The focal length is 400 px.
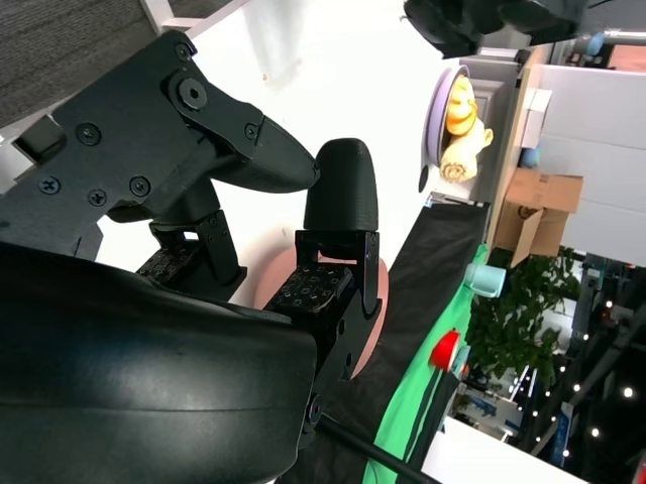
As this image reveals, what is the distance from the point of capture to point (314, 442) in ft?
2.676

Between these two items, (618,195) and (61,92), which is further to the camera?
(618,195)

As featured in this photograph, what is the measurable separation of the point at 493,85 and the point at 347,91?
1535mm

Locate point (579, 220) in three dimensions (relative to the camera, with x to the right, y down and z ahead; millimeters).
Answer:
(1384, -133, 2147)

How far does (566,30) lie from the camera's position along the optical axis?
0.231 meters

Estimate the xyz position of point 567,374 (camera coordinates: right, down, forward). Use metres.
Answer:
(3.083, 1.657, 5.015)

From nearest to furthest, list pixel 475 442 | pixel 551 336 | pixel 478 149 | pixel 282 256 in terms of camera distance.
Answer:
pixel 282 256 < pixel 478 149 < pixel 475 442 < pixel 551 336

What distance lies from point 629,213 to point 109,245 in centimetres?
244.1

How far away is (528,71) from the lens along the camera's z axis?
154.2cm

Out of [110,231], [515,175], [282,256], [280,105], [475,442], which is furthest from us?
[515,175]

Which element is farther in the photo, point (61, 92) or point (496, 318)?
point (496, 318)

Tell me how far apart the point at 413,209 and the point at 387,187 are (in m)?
0.183

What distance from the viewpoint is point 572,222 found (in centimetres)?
217.0

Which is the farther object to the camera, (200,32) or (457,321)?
(457,321)

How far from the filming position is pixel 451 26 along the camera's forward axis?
0.218 metres

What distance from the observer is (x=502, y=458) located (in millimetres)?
1684

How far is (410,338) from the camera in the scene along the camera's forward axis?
89.9cm

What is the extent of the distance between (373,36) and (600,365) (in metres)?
5.777

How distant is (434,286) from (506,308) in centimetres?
321.7

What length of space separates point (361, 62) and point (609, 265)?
549.1 centimetres

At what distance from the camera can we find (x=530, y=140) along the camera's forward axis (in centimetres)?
184.1

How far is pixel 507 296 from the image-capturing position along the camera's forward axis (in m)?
3.791

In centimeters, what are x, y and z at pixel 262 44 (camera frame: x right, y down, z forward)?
(-4.7, -14.9, 29.5)
